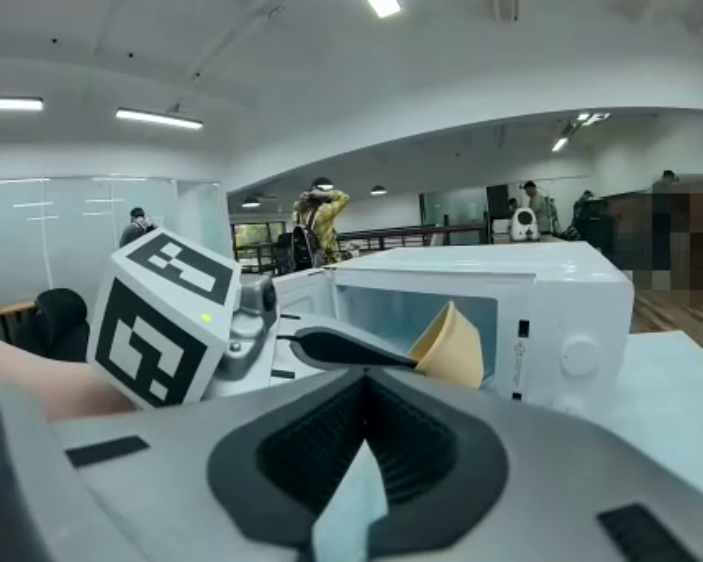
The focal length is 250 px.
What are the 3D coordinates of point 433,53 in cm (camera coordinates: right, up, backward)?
(95.4, 264.8, -207.6)

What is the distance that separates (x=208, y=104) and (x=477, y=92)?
4.140m

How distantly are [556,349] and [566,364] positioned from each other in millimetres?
18

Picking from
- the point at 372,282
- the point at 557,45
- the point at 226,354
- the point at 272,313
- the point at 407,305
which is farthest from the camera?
the point at 557,45

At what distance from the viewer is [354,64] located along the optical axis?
2567 mm

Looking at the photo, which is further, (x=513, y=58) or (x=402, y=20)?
(x=402, y=20)

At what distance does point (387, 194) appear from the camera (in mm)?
4528

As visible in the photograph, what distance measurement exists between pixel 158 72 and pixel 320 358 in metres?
4.456

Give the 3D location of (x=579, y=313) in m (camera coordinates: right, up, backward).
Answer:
(0.215, -0.039, -0.185)

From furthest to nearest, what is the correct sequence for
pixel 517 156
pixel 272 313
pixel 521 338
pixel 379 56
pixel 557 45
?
1. pixel 517 156
2. pixel 379 56
3. pixel 557 45
4. pixel 521 338
5. pixel 272 313

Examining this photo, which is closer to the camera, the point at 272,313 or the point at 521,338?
the point at 272,313

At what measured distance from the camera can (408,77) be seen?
91.13 inches

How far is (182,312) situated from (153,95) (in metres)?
4.860

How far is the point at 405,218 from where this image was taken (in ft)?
14.768

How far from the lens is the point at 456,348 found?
176 millimetres

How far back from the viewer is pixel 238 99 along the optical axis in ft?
10.651

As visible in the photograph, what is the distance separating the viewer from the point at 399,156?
4211mm

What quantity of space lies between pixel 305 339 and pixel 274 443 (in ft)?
0.372

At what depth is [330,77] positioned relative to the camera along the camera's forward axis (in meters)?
2.792

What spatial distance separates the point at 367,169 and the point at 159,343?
16.348 feet

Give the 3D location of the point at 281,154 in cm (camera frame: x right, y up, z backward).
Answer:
(-116.8, 200.8, -359.7)

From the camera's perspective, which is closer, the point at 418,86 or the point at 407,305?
the point at 407,305

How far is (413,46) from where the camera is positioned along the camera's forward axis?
2148mm
